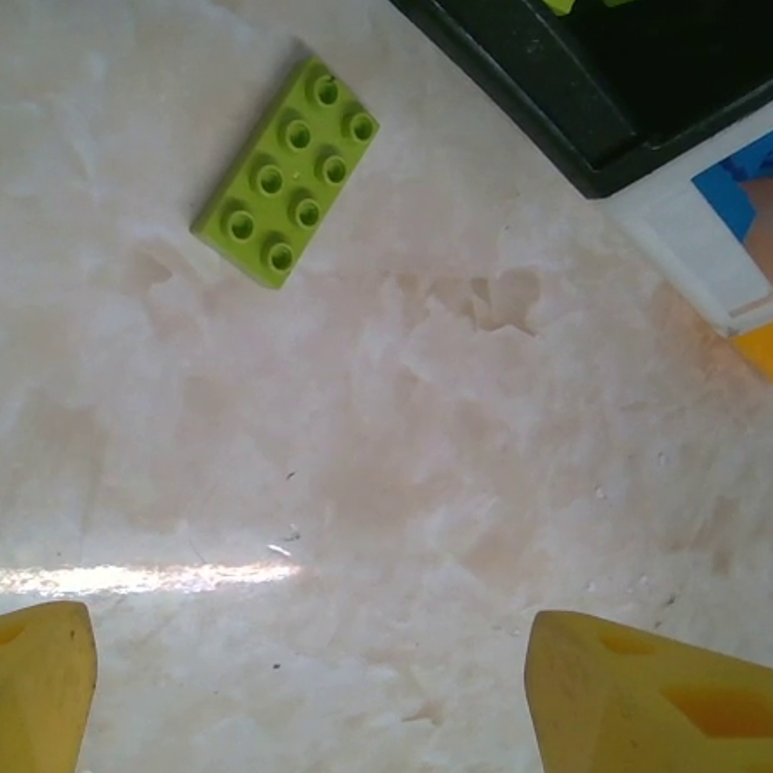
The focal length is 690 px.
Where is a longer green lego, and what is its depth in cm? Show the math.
Pixel: (289, 174)
Edge pixels: (233, 261), (347, 88)
Apparent size = √((347 − 233)² + (261 − 88)²) = 207 px
Physical size ≈ 6.4 cm
Depth = focal length × physical size / apparent size = 690 × 6.4 / 207 = 21.3 cm
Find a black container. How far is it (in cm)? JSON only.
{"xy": [638, 72], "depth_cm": 24.6}
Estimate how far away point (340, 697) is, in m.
0.286
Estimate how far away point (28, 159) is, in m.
0.179
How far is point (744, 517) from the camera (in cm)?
43.4
